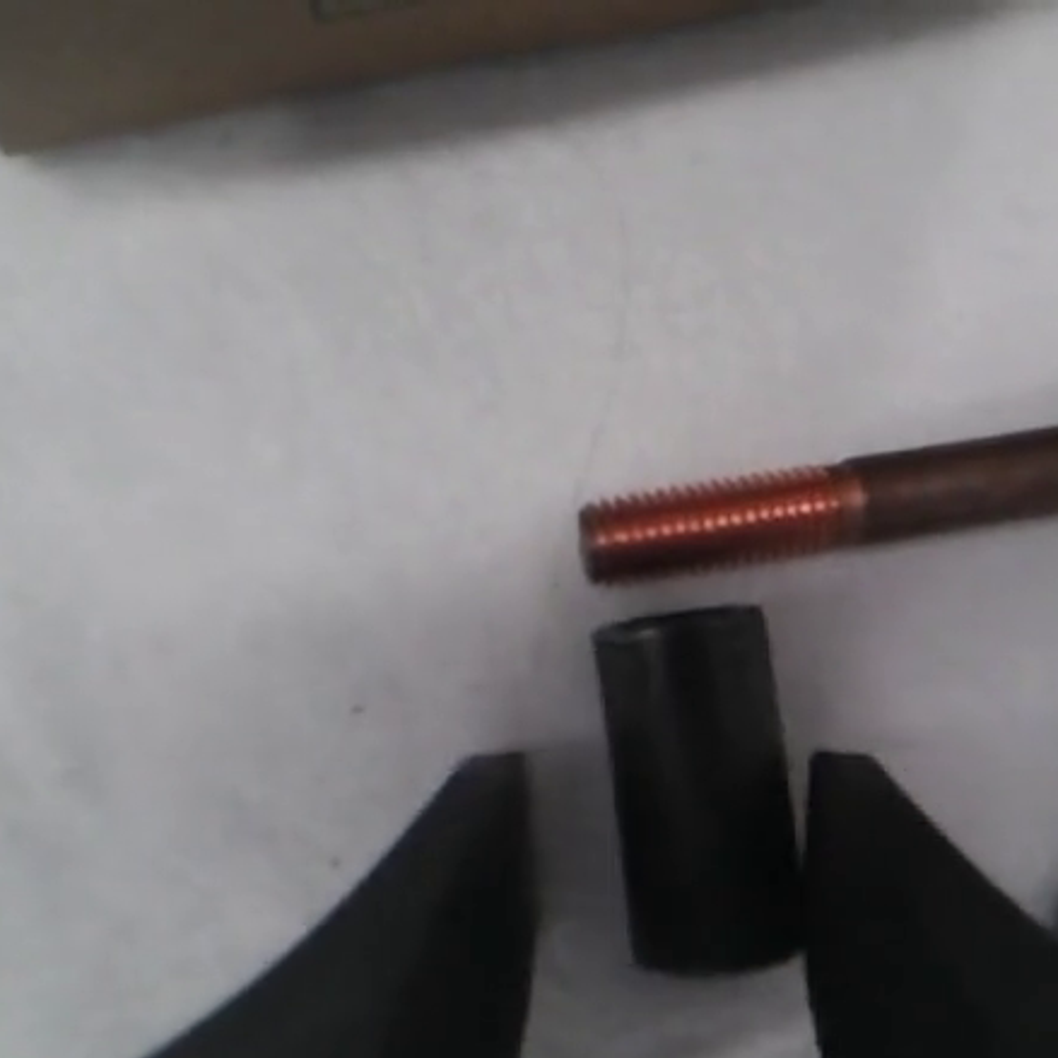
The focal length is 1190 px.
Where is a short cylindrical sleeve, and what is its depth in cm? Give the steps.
Position in the image: (700, 798)
Opposite edges: (679, 613), (723, 972)
Size in pixels = √((723 − 679)² + (972 − 613)²) = 362 px
Real size ≈ 3.5 cm
Distance = focal length × real size ÷ size in pixels = 1190 × 3.5 ÷ 362 = 11.5 cm
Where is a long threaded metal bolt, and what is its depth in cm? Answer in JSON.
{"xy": [919, 483], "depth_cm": 13.1}
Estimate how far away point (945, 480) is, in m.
0.13
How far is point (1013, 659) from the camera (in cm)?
14.3
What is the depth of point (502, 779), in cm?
11.0
